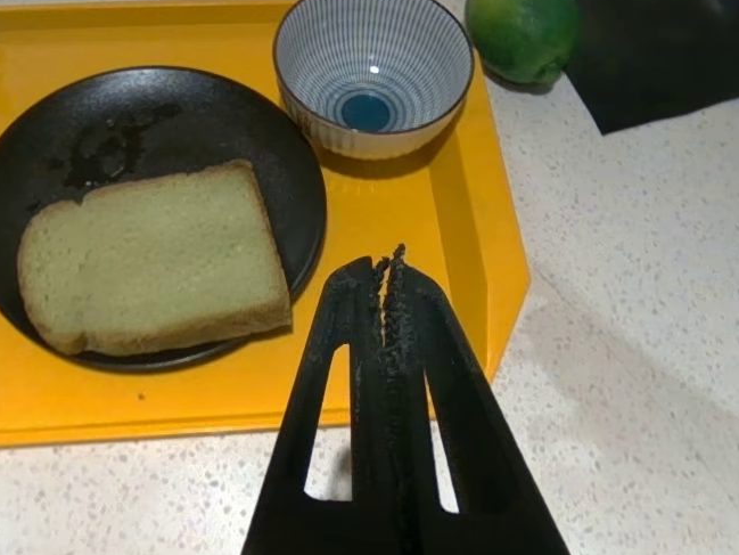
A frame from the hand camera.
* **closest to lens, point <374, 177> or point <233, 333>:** point <233, 333>
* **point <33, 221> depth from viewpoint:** 382 mm
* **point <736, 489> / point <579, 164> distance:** 211 mm
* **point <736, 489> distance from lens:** 393 mm
